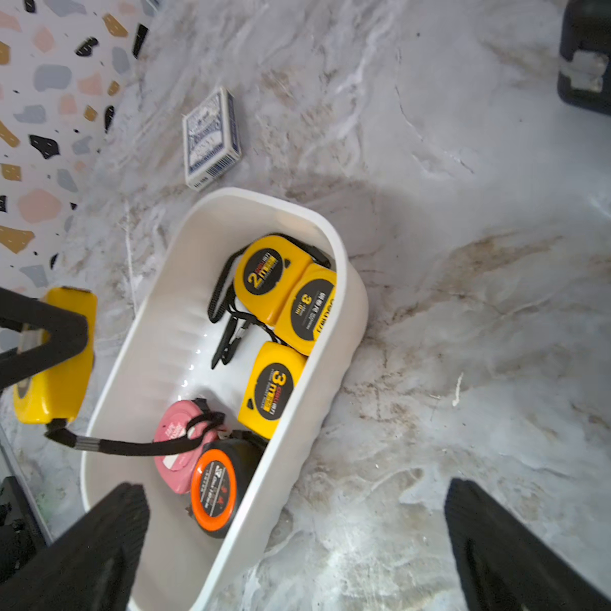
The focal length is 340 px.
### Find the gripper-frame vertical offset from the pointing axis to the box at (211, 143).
Up: 6.7 cm.

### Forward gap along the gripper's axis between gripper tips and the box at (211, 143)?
32.7 cm.

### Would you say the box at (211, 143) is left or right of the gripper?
Left.

